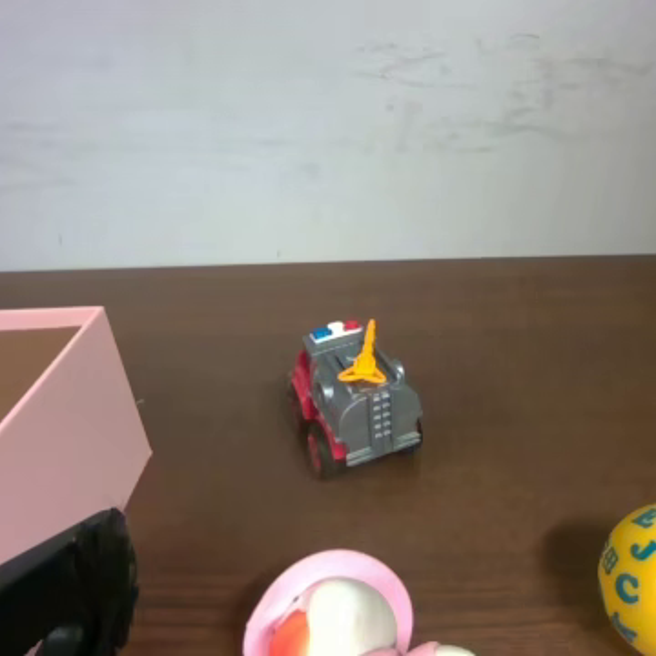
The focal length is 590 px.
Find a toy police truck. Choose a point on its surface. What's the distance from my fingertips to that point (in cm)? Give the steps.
Where the fingertips would meet: at (416, 543), depth: about 9.5 cm
Toy police truck: at (356, 401), depth: about 31.1 cm
Ahead = object depth - fingertip depth = 31.1 - 9.5 = 21.6 cm
Right of the fingertips: about -3.2 cm
Down from the fingertips: about 0.5 cm
Straight-line distance = sqrt(ahead^2 + right^2 + down^2) = sqrt(21.6^2 + (-3.2)^2 + 0.5^2) = 21.8 cm
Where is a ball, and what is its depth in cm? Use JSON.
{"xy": [651, 611], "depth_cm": 22.4}
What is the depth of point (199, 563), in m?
0.30
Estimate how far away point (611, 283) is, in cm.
57.5
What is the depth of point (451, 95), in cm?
54.9
